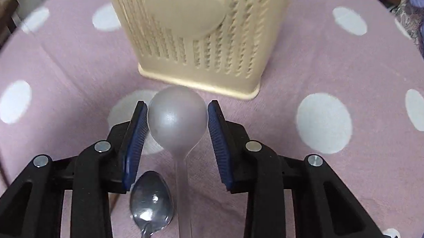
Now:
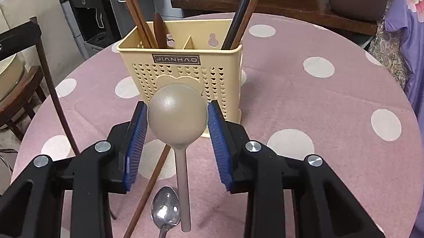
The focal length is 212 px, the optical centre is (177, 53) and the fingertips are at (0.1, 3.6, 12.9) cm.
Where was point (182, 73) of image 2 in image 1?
out of view
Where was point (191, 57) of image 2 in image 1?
out of view
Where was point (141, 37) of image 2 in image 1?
out of view
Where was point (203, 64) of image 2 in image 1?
out of view
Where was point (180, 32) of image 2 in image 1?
out of view
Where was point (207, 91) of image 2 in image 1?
[232, 21]
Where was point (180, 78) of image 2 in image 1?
out of view
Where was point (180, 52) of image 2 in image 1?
out of view
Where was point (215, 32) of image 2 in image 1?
out of view
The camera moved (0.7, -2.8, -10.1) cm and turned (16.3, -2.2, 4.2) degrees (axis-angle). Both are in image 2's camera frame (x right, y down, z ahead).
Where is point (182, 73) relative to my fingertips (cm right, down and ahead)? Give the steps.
In image 1: out of view, so can't triangulate
Estimated depth ≈ 22.8 cm
Right of the camera = (x - centre x) × depth / focal length = (182 - 177) × 22.8 / 212 = 0.5 cm
Down from the camera = (y - centre y) × depth / focal length = (73 - 53) × 22.8 / 212 = 2.2 cm
From the fingertips = (right, down, depth) - fingertips = (0.5, 2.2, 22.8) - (0.1, 3.6, 12.9) = (0.4, -1.4, 9.9) cm
Between the fingers? no
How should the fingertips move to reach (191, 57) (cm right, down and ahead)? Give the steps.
In image 1: out of view, so can't triangulate
Estimated depth ≈ 21.0 cm
Right of the camera = (x - centre x) × depth / focal length = (191 - 177) × 21.0 / 212 = 1.4 cm
Down from the camera = (y - centre y) × depth / focal length = (57 - 53) × 21.0 / 212 = 0.4 cm
From the fingertips = (right, down, depth) - fingertips = (1.4, 0.4, 21.0) - (0.1, 3.6, 12.9) = (1.3, -3.2, 8.1) cm
Between the fingers? no
